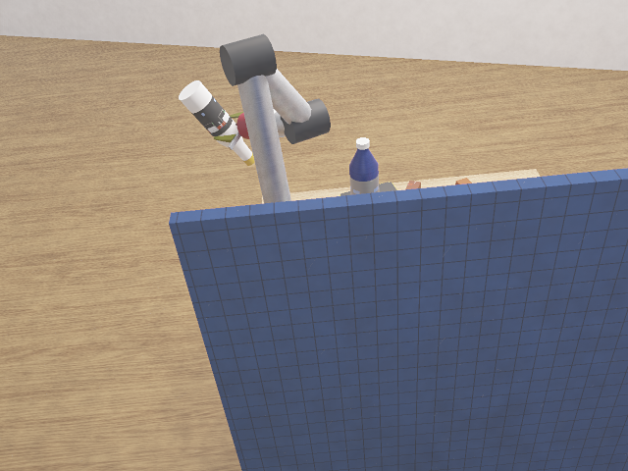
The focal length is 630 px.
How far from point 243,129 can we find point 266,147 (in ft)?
0.700

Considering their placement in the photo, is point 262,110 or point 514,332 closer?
point 514,332

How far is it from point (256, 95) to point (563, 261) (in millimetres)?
598

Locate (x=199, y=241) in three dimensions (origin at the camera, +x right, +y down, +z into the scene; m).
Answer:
(-0.129, 0.007, 0.709)

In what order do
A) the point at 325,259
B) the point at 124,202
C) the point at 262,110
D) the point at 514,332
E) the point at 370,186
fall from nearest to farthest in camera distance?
the point at 325,259
the point at 514,332
the point at 262,110
the point at 370,186
the point at 124,202

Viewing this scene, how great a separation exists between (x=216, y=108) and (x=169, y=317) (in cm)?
109.8

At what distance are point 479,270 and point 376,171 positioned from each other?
0.717 m

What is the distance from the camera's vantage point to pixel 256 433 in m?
0.947

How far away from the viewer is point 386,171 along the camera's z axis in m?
2.880

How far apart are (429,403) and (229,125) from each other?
2.596 feet

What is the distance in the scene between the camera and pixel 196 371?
2072 millimetres

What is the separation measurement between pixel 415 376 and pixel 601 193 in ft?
1.154

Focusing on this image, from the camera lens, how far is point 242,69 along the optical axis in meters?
1.063

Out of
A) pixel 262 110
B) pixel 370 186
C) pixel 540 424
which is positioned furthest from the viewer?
pixel 370 186

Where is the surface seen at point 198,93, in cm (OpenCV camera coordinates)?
(-24.9, -30.6, 135.9)

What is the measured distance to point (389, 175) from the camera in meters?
2.854

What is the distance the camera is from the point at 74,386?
81.48 inches

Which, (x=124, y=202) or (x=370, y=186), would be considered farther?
(x=124, y=202)

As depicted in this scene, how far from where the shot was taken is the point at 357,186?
4.795 ft

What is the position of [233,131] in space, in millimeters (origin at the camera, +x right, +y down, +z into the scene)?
(-184, -235, 1431)

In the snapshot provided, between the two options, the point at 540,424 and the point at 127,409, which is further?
the point at 127,409

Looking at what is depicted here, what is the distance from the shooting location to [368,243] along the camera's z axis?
722 mm

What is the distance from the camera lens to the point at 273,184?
3.914ft
